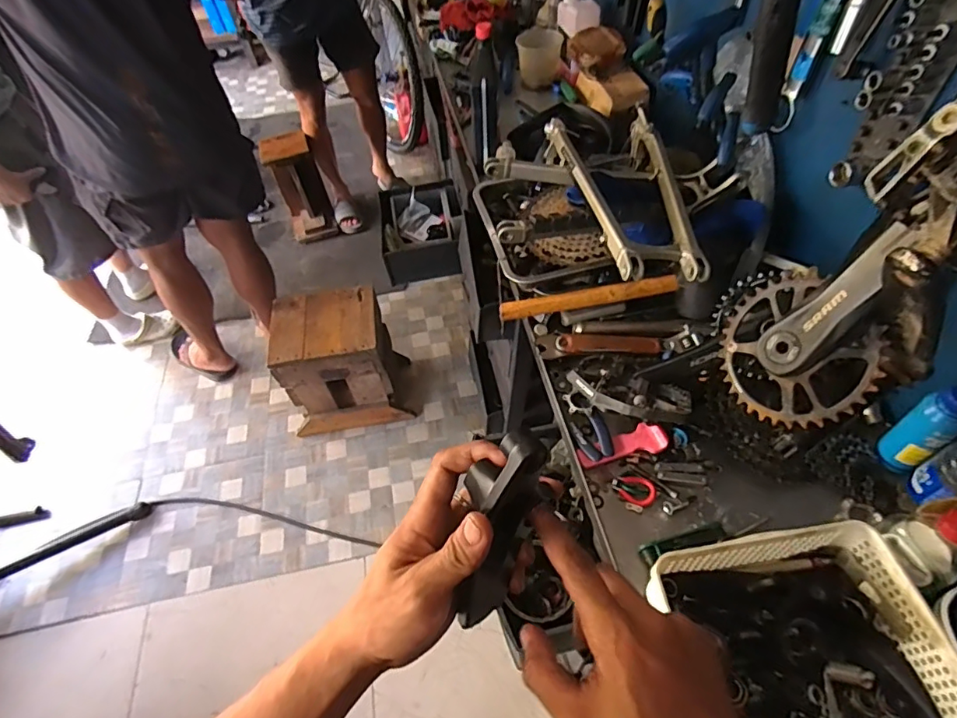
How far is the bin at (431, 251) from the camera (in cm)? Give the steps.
Edges: (419, 184), (418, 282)
Actual size ≈ 29.4 cm
Size in the image = √((419 - 418)² + (282 - 184)²) = 98 px
Focal length ≈ 510 px
Depth = focal length · actual size / size in the image = 510 · 29.4 / 98 = 153.0 cm
